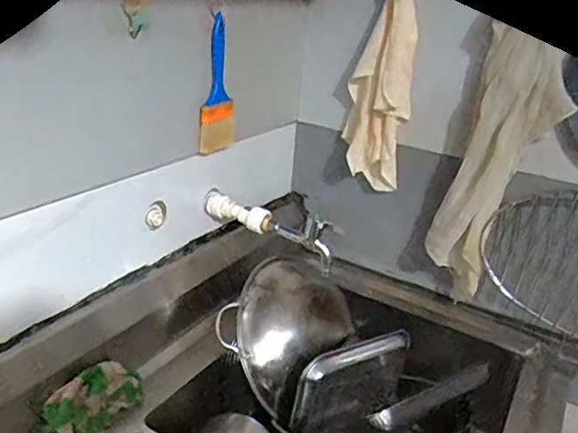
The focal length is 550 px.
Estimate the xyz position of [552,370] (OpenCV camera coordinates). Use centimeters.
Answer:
(48.5, 28.4, 100.4)

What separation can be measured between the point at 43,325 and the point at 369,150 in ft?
2.07

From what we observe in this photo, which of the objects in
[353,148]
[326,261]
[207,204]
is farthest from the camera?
[353,148]

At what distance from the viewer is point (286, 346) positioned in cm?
91.4

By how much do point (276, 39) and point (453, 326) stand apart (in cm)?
68.8

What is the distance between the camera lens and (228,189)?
125.0 centimetres

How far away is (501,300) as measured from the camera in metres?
1.03

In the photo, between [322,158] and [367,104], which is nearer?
[367,104]

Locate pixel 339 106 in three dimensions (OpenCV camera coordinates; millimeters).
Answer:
(95, -207, 1025)

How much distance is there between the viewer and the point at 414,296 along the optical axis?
3.656 ft

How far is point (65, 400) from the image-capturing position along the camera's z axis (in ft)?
2.17

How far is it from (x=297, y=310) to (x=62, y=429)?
41.9 centimetres

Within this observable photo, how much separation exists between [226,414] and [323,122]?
577 mm

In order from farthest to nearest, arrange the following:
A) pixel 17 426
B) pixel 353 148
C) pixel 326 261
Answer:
1. pixel 353 148
2. pixel 326 261
3. pixel 17 426

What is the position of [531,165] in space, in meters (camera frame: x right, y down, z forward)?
(0.469, -0.098, 1.056)

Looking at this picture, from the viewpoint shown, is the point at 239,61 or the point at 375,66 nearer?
the point at 375,66

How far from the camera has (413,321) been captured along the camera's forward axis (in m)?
1.10

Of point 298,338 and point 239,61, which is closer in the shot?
point 298,338

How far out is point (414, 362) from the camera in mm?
1029

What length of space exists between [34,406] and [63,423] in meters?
0.04

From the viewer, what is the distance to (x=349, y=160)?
107.3cm

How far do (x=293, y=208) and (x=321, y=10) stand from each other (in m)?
0.43

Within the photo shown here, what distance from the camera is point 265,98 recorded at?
1.24m
